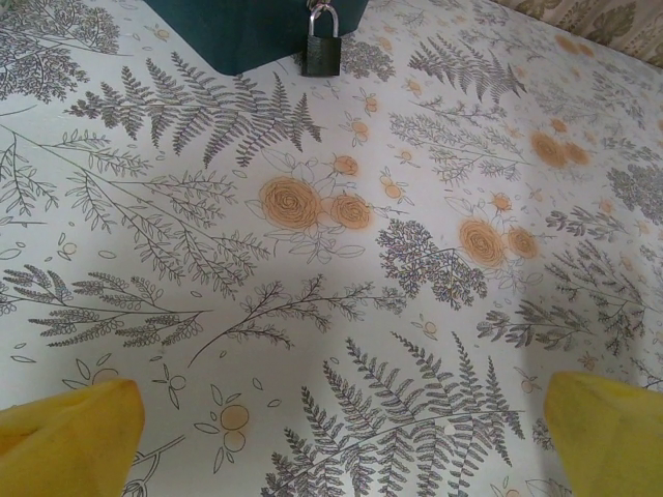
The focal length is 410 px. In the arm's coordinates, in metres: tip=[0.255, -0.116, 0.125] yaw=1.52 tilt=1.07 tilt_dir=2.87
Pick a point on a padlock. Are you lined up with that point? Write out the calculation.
Padlock: at (323, 51)
Where the gripper would land if lowered straight down: (250, 451)
Error right in the picture ≈ 0.020 m
Error up in the picture ≈ 0.274 m
Picture right, in the arm's axes = (cos(yaw), sin(yaw)) = (cos(1.52), sin(1.52)) = (0.051, 0.999)
Picture up, in the arm's axes = (-sin(yaw), cos(yaw)) = (-0.999, 0.051)
Move = error right × picture right + error up × picture up = 0.020 × (0.051, 0.999) + 0.274 × (-0.999, 0.051) = (-0.273, 0.034) m
Target = tip + move = (0.255, -0.116) + (-0.273, 0.034) = (-0.018, -0.082) m
Length of the move = √((-0.273)² + 0.034²) = 0.275 m
Lined up (within 0.02 m)? 0.275 ≥ 0.02, so no
